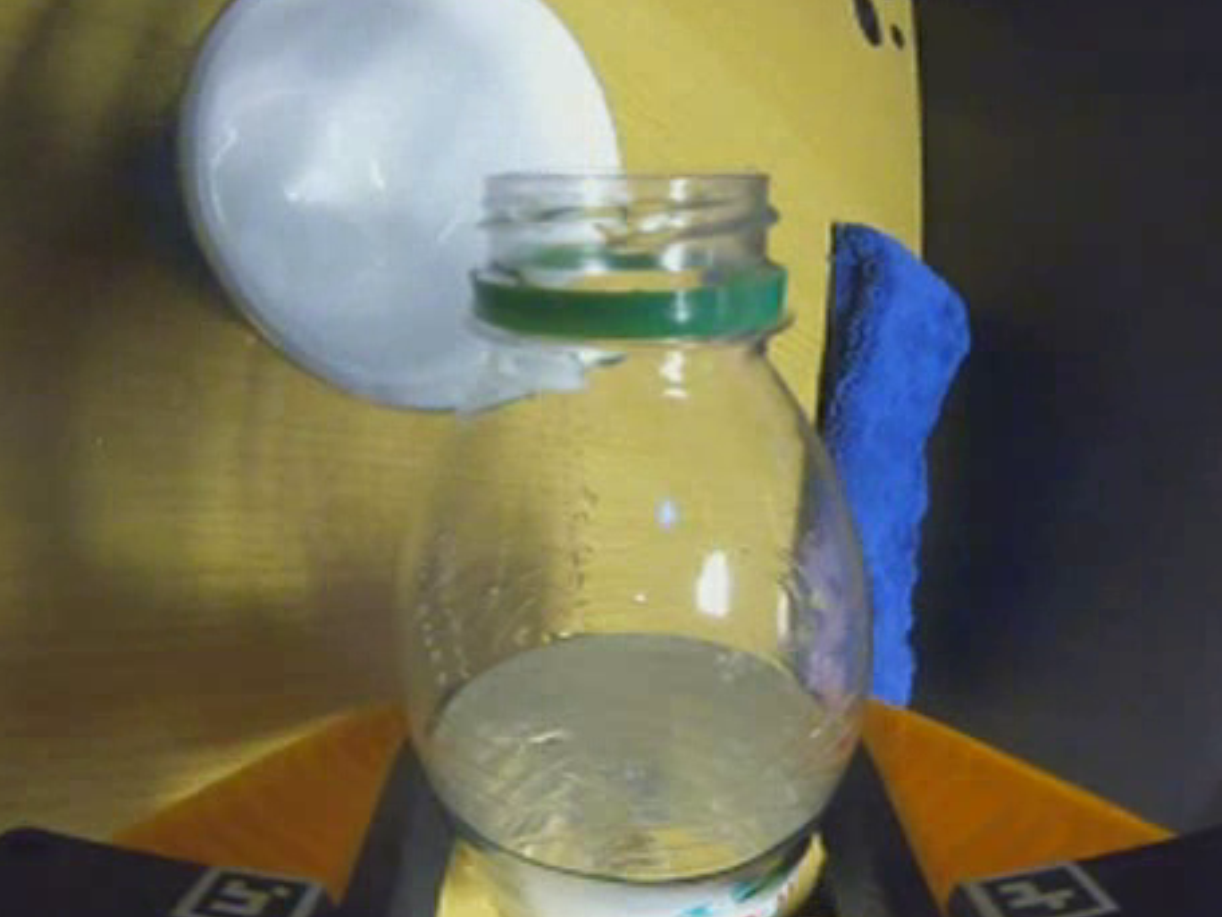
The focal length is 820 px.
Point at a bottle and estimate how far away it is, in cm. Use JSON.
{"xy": [633, 569], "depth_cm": 9.0}
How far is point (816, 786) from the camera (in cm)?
10.4
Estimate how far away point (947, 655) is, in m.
0.469
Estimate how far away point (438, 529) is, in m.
0.099
